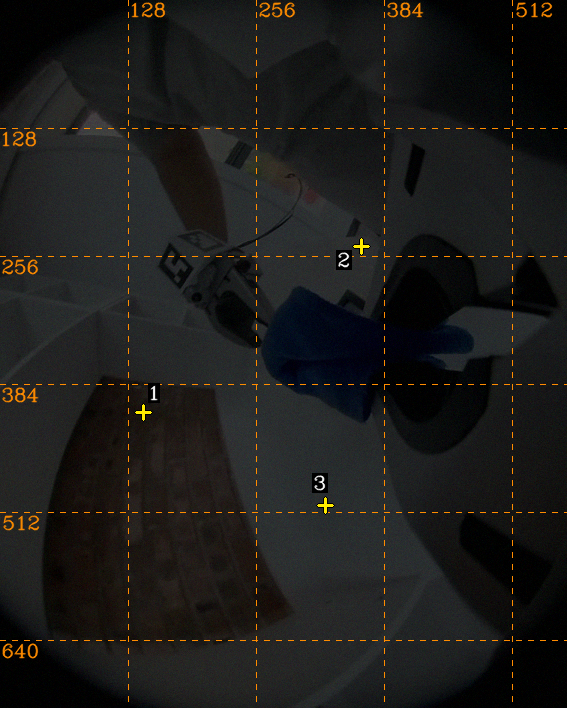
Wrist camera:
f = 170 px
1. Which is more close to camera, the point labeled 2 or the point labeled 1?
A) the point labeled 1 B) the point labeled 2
B)
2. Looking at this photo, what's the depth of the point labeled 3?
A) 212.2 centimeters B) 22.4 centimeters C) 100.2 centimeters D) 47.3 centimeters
B)
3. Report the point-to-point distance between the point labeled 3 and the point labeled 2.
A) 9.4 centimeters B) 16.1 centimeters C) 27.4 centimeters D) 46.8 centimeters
D)
